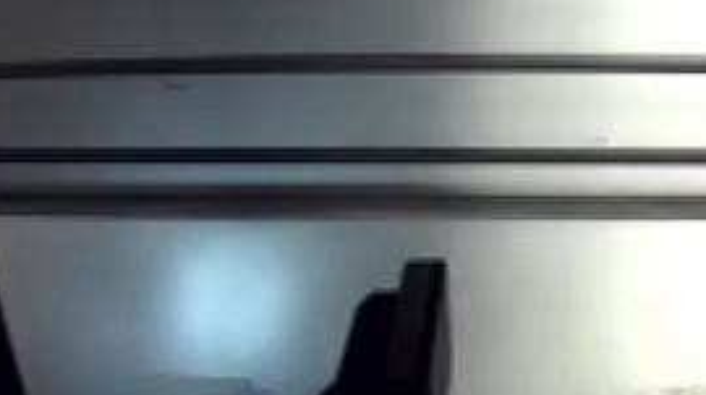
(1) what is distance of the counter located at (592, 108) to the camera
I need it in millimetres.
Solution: 490
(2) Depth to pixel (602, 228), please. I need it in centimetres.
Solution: 50.8
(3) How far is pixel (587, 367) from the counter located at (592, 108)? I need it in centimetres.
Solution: 15.2
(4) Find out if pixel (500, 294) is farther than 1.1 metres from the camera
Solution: no
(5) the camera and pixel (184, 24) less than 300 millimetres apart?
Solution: no
